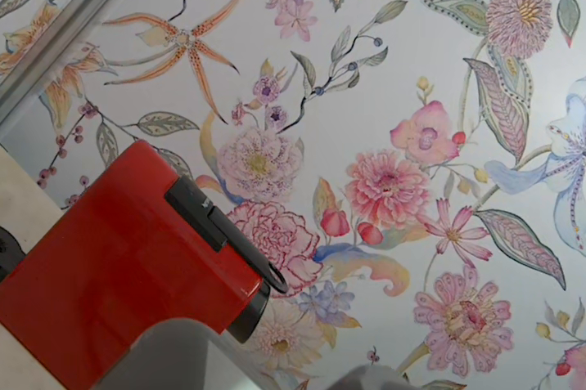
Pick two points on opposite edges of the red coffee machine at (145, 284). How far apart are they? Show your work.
Physical size ≈ 21.2 cm
Opposite edges: (57, 377), (218, 209)
Apparent size = √((218 - 57)² + (377 - 209)²) = 233 px
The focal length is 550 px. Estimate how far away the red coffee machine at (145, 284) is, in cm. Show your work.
Distance = focal length × physical size / apparent size = 550 × 21.2 / 233 = 50.0 cm
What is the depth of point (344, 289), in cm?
82.1
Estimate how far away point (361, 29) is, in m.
0.79
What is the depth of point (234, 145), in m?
0.81
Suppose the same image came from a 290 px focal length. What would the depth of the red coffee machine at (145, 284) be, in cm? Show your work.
Distance = focal length × physical size / apparent size = 290 × 21.2 / 233 = 26.4 cm
